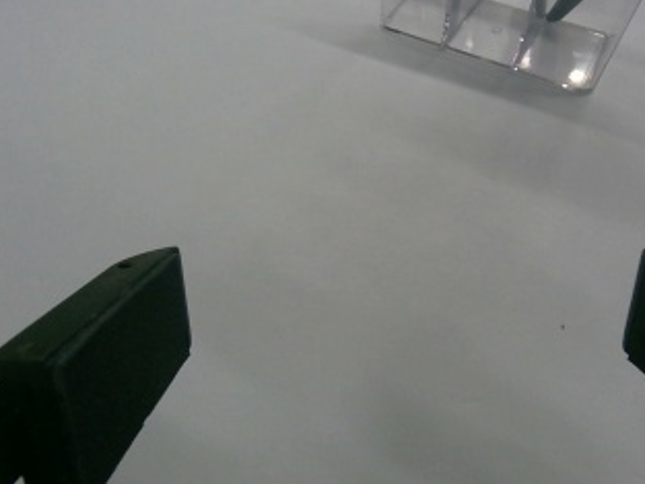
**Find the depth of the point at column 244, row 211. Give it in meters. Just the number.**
0.208

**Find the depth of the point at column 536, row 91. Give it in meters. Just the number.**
0.229

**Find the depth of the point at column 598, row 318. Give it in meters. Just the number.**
0.166

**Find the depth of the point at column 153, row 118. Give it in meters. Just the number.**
0.244

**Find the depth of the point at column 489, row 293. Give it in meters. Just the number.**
0.176

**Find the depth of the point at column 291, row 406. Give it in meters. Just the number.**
0.163

